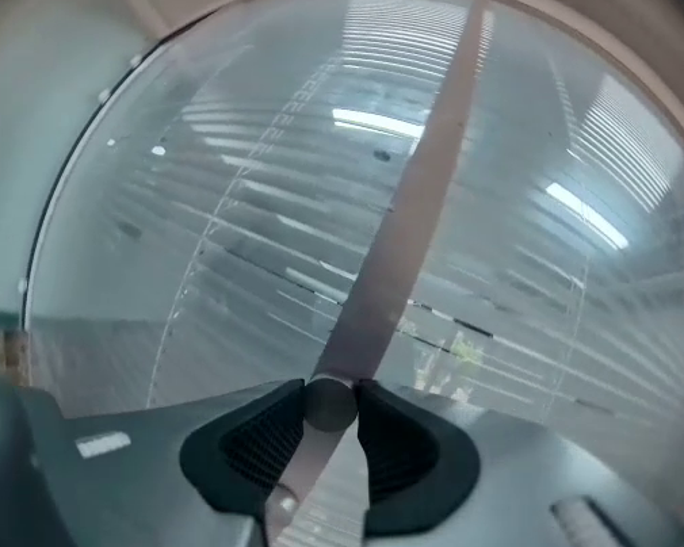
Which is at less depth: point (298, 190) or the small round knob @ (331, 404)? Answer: Going with the small round knob @ (331, 404).
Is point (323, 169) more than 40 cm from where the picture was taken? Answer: No
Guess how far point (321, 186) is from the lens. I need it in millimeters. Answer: About 185 mm.
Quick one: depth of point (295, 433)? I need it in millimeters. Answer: Its depth is about 85 mm.
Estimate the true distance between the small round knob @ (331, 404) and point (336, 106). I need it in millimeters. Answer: ~288 mm
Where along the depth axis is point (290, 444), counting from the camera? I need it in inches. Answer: Somewhere near 3.1 in.
